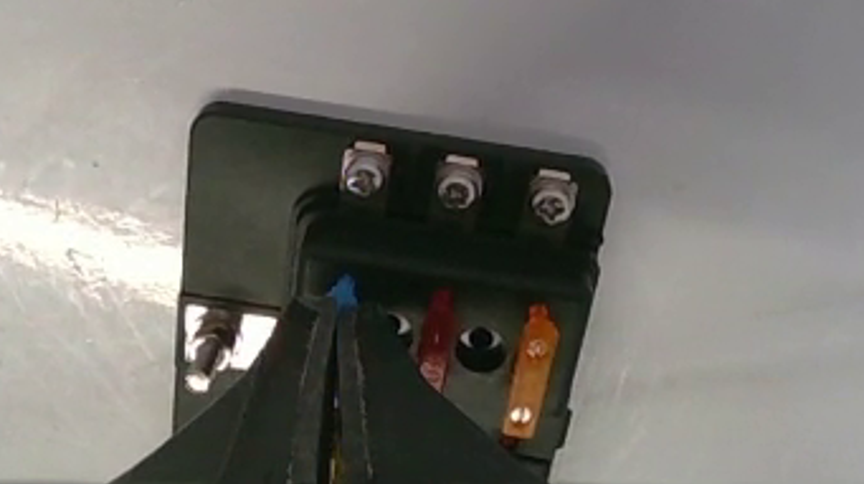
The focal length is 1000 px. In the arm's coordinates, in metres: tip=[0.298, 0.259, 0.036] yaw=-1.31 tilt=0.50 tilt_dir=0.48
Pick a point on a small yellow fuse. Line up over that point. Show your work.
Small yellow fuse: pixel (535, 353)
Where the gripper would land: (341, 244)
Gap right in the picture ≈ 0.033 m
Gap up in the picture ≈ -0.008 m
Picture right, in the arm's axes = (cos(yaw), sin(yaw)) = (cos(-1.31), sin(-1.31)) = (0.258, -0.966)
Picture up, in the arm's axes = (-sin(yaw), cos(yaw)) = (0.966, 0.258)
Move = gap right · picture right + gap up · picture up = 0.033 · (0.258, -0.966) + (-0.008) · (0.966, 0.258) = (0.001, -0.034) m
Target = tip + move = (0.298, 0.259) + (0.001, -0.034) = (0.299, 0.225) m
Length of the move = √(0.001² + (-0.034)²) = 0.034 m
Lined up already (within 0.02 m)? 0.034 ≥ 0.02, so no
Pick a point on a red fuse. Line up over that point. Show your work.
Red fuse: pixel (439, 328)
Where the gripper would land: (341, 244)
Gap right in the picture ≈ 0.019 m
Gap up in the picture ≈ -0.004 m
Picture right, in the arm's axes = (cos(yaw), sin(yaw)) = (cos(-1.31), sin(-1.31)) = (0.258, -0.966)
Picture up, in the arm's axes = (-sin(yaw), cos(yaw)) = (0.966, 0.258)
Move = gap right · picture right + gap up · picture up = 0.019 · (0.258, -0.966) + (-0.004) · (0.966, 0.258) = (0.001, -0.019) m
Target = tip + move = (0.298, 0.259) + (0.001, -0.019) = (0.299, 0.240) m
Length of the move = √(0.001² + (-0.019)²) = 0.019 m
Lined up already (within 0.02 m)? 0.019 < 0.02, so yes
